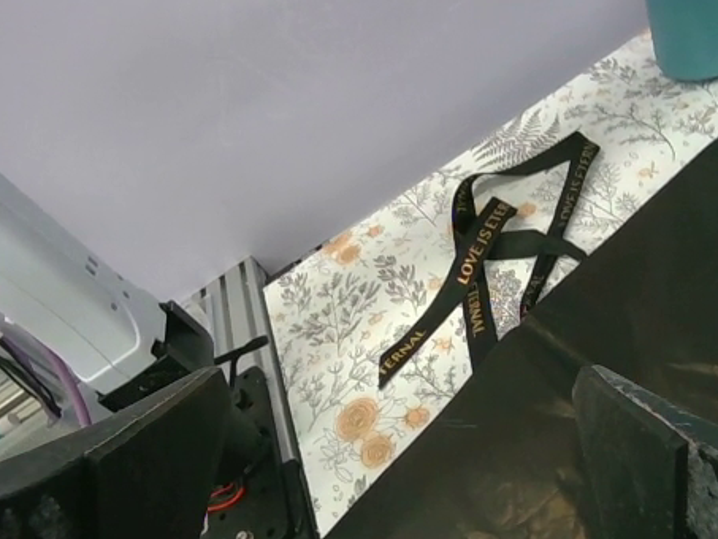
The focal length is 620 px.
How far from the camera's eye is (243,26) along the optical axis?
64.8cm

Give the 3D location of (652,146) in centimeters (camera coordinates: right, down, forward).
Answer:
(25.6, -10.8, 53.0)

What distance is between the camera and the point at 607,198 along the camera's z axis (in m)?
0.514

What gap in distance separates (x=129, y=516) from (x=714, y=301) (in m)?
0.392

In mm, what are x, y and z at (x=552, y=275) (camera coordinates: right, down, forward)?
(156, 5, 490)

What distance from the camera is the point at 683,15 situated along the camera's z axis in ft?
1.707

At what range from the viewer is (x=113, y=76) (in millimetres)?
646

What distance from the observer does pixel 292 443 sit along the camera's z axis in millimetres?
511

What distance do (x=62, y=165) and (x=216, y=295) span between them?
21.4cm

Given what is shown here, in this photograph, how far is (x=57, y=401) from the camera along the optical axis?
768 mm

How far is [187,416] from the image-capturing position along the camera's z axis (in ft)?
0.409

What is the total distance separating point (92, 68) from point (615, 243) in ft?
1.707

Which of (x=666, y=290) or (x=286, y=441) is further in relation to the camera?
(x=286, y=441)

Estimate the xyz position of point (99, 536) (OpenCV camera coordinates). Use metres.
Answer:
(-0.037, 0.039, 0.090)

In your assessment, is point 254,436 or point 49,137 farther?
point 49,137

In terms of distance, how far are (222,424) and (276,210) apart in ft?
2.040

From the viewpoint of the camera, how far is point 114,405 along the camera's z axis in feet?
1.389

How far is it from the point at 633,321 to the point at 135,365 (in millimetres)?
334

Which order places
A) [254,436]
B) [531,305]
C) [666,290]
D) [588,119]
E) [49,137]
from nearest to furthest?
[666,290] → [531,305] → [254,436] → [588,119] → [49,137]

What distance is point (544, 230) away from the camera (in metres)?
0.528

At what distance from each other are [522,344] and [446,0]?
16.69 inches

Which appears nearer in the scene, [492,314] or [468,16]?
[492,314]

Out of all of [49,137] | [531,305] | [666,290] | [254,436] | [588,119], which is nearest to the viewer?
[666,290]
